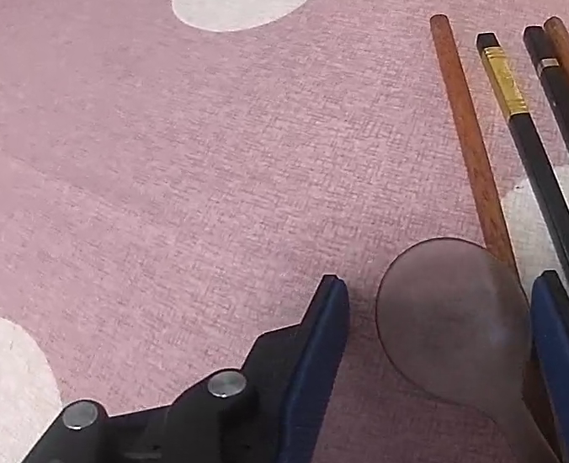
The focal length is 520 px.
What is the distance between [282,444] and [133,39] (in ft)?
0.611

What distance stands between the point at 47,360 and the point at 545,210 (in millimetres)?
154

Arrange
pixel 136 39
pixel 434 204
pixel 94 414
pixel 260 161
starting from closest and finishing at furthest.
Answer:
pixel 94 414, pixel 434 204, pixel 260 161, pixel 136 39

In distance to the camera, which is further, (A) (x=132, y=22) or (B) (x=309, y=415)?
(A) (x=132, y=22)

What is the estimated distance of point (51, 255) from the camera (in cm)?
16.1

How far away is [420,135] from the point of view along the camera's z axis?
0.508 ft

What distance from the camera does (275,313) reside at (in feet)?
0.448

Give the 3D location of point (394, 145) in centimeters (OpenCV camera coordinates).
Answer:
(3.4, -2.7, 15.5)

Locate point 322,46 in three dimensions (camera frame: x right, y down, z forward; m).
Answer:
(0.012, -0.068, 0.184)

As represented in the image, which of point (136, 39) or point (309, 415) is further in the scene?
point (136, 39)

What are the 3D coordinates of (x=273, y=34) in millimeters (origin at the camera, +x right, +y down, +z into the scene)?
(-7, -75, 192)

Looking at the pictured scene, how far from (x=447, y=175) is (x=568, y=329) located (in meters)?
0.068

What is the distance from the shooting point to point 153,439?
8.1 centimetres

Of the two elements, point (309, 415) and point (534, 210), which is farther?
point (534, 210)

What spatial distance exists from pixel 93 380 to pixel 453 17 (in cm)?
17.9

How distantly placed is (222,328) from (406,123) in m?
0.085

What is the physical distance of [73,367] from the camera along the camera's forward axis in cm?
14.0

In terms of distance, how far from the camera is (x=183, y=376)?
0.133 m

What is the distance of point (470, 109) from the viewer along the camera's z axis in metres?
0.151

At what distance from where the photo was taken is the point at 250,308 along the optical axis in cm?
13.8

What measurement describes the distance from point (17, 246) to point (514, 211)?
164 millimetres

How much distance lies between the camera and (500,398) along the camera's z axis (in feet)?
0.358

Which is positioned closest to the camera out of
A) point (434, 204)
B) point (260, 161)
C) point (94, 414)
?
point (94, 414)
